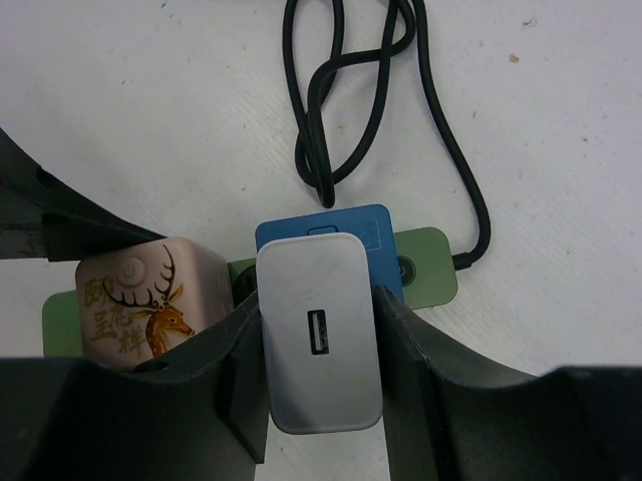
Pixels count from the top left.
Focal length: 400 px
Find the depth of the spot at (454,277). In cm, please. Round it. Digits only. 22
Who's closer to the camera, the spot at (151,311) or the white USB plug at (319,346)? white USB plug at (319,346)
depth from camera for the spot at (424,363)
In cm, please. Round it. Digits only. 8
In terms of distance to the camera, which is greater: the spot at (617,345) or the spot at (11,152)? spot at (617,345)
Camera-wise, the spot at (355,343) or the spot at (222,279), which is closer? spot at (355,343)
